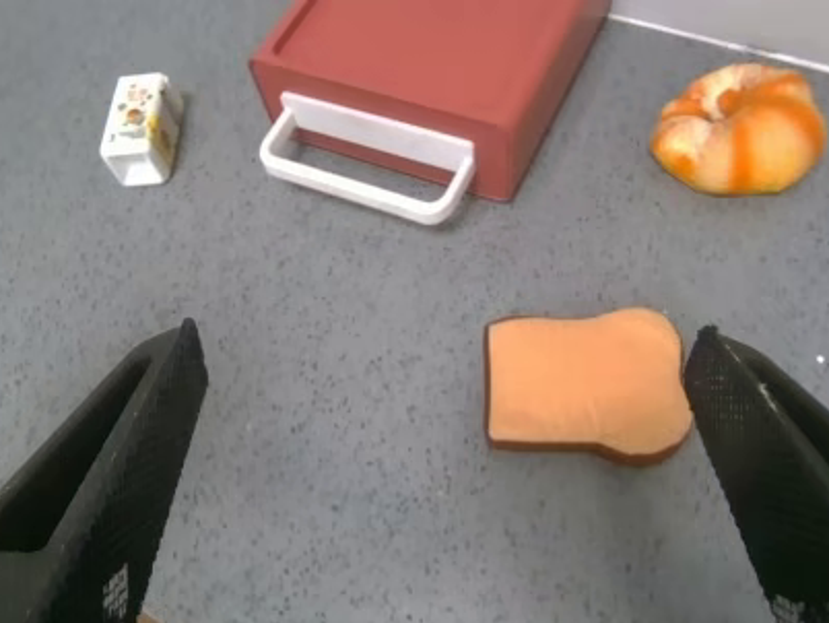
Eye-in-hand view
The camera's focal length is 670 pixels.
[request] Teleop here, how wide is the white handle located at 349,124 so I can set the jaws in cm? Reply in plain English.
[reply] Around 6.2 centimeters across.
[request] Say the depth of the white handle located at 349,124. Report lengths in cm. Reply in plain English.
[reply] About 47.0 centimeters from the camera.
